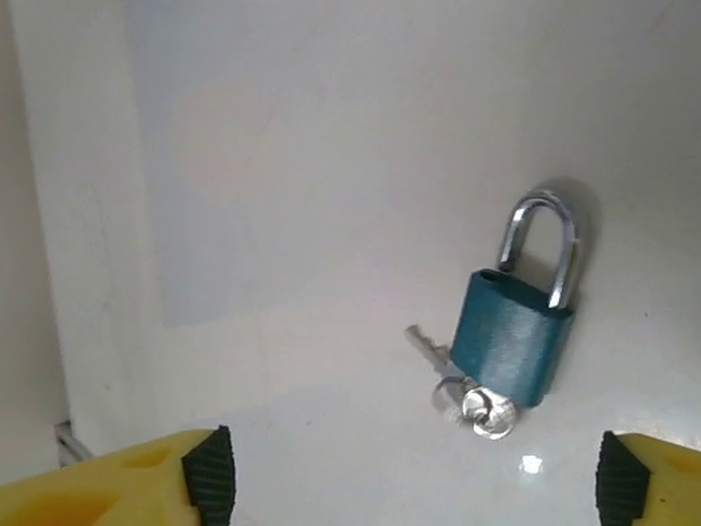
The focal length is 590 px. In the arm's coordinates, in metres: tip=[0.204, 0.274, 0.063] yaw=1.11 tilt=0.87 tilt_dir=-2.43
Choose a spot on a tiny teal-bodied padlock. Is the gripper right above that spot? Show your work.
Tiny teal-bodied padlock: pixel (511, 325)
Going straight down, the gripper lands at: (593, 377)
Offset right in the picture ≈ -0.016 m
Offset up in the picture ≈ 0.010 m
Picture right, in the arm's axes = (cos(yaw), sin(yaw)) = (cos(1.11), sin(1.11)) = (0.445, 0.896)
Picture up, in the arm's axes = (-sin(yaw), cos(yaw)) = (-0.896, 0.445)
Move = offset right × picture right + offset up × picture up = -0.016 × (0.445, 0.896) + 0.010 × (-0.896, 0.445) = (-0.016, -0.010) m
Target = tip + move = (0.204, 0.274) + (-0.016, -0.010) = (0.188, 0.264) m
Distance to move = √((-0.016)² + (-0.010)²) = 0.019 m
Lined up (within 0.02 m)? 0.019 < 0.02, so yes
